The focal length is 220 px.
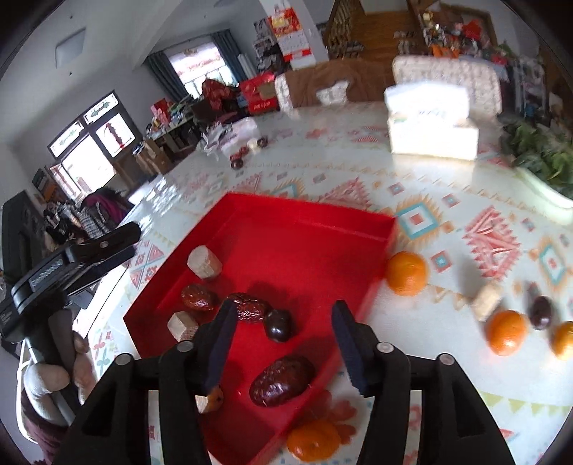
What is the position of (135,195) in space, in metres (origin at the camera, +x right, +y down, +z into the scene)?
(-2.910, -1.025, 3.555)

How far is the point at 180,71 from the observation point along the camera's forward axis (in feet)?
12.712

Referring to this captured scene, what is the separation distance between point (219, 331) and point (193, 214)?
0.345 metres

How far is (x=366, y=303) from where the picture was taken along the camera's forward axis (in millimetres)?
144

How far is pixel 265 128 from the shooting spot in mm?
586

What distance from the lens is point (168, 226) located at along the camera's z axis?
1.319 feet

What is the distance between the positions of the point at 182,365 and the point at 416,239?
0.212 m

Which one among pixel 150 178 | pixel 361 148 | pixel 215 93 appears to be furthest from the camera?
pixel 150 178

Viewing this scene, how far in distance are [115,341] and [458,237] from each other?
0.476m

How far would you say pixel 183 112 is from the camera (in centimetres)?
285.9

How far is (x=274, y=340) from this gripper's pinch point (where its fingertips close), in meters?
0.051

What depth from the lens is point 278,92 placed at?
80.3cm

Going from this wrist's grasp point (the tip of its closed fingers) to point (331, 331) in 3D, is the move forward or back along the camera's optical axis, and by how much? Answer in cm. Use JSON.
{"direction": "forward", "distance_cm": 3.4}

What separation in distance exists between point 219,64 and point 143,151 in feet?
12.039

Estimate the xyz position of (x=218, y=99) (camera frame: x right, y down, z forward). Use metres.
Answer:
(-1.029, -2.342, 2.803)

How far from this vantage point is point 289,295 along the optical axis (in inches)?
7.85

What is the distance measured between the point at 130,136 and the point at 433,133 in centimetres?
541.3

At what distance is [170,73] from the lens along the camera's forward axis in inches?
143.77

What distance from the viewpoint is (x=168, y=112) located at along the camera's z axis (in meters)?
3.120

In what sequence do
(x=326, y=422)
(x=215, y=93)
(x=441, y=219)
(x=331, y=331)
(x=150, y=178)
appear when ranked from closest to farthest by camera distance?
(x=326, y=422) → (x=331, y=331) → (x=441, y=219) → (x=215, y=93) → (x=150, y=178)

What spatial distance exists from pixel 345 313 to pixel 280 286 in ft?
0.361

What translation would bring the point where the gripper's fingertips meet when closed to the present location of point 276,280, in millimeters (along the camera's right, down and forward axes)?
(-8, -3, 87)

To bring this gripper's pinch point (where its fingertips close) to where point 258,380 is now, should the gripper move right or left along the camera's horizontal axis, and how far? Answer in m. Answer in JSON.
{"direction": "left", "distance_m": 0.019}

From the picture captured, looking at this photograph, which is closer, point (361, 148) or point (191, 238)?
point (191, 238)

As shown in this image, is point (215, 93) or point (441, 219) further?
point (215, 93)

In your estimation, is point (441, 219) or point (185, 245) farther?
point (185, 245)

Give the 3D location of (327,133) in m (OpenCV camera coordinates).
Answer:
(0.092, -0.237, 0.410)
